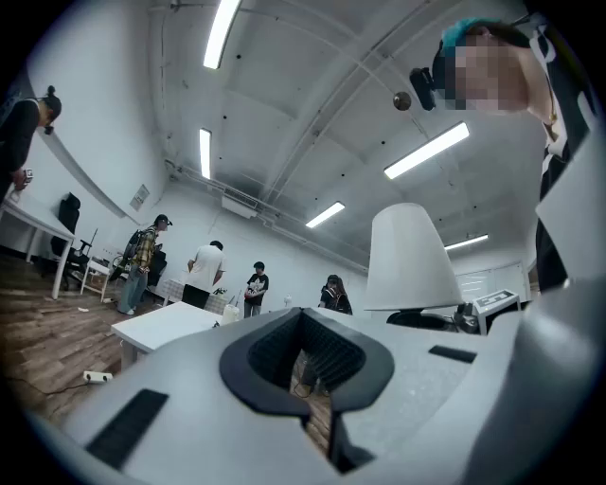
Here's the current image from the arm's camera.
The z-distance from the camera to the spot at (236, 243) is 356.6 cm.
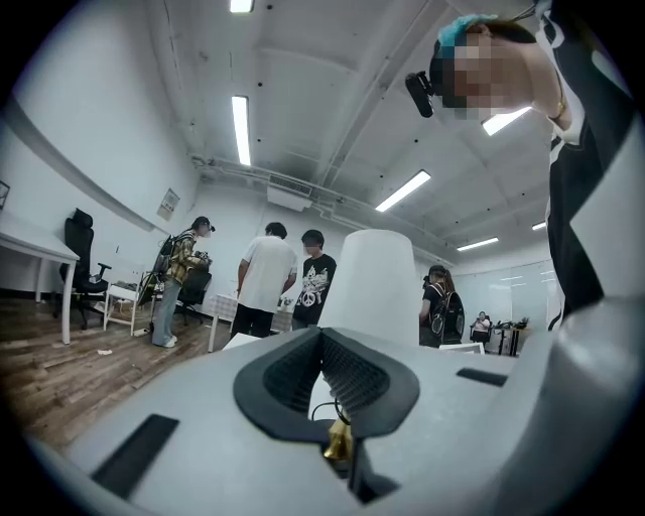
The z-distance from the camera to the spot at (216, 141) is 205.1 cm.
